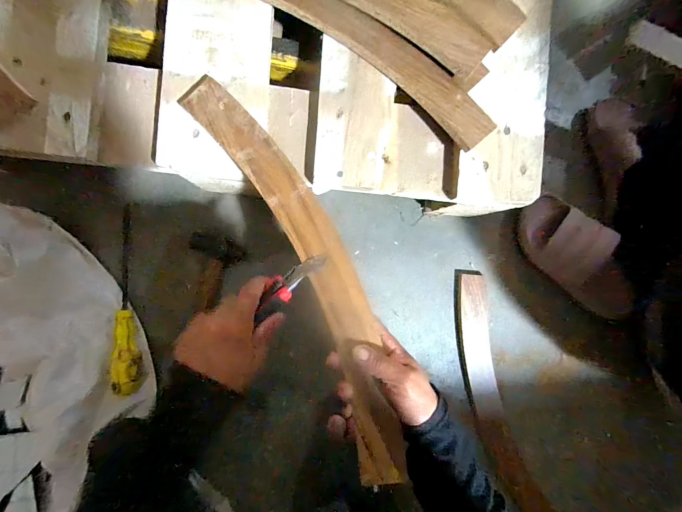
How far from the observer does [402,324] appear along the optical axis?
0.48m

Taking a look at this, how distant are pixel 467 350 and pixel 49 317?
2.003 feet

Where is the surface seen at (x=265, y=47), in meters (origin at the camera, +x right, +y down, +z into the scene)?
(-0.087, -0.239, 0.338)

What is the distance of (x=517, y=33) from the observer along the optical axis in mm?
368

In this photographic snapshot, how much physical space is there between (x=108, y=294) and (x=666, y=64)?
0.95 m

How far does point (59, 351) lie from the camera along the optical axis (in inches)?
15.67

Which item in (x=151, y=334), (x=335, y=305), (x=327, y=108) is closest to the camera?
(x=335, y=305)

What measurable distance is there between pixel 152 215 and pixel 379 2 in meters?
0.40

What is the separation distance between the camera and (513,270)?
0.51 m

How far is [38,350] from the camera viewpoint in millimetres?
390

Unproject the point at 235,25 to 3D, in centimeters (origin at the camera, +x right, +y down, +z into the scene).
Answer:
(-11.7, -25.6, 32.8)

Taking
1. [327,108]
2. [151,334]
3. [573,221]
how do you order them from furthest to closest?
[573,221], [151,334], [327,108]

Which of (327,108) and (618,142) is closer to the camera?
(327,108)

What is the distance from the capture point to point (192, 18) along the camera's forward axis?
12.66 inches

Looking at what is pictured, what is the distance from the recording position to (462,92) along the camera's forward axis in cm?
34.0

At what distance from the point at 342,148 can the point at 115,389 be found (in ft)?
1.42

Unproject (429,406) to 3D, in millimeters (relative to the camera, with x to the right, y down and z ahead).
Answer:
(83, 140, 276)

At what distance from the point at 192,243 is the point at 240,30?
0.28 meters

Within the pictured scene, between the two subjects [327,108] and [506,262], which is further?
[506,262]

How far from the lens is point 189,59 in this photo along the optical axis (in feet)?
1.06

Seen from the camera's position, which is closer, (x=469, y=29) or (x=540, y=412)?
(x=469, y=29)

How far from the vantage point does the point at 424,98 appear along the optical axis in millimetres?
344

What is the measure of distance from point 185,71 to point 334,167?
19.2cm
